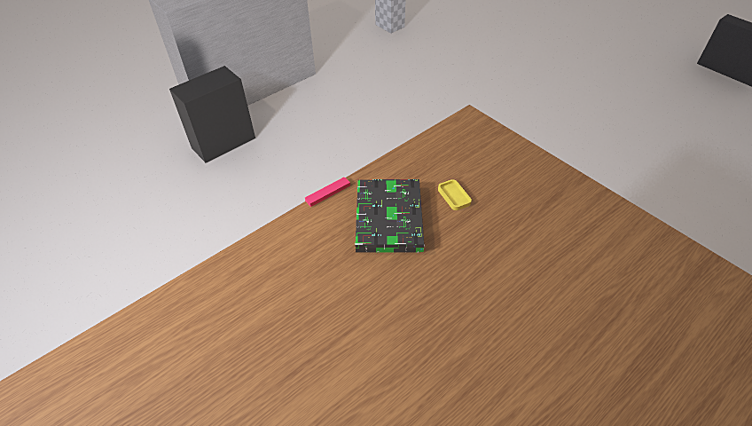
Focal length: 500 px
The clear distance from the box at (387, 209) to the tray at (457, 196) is 4.7 centimetres.
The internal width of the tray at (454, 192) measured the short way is 4.3 centimetres.
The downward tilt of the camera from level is 48°.
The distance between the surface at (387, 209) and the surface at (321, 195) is 17.2 centimetres.
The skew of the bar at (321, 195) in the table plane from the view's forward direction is 53°.
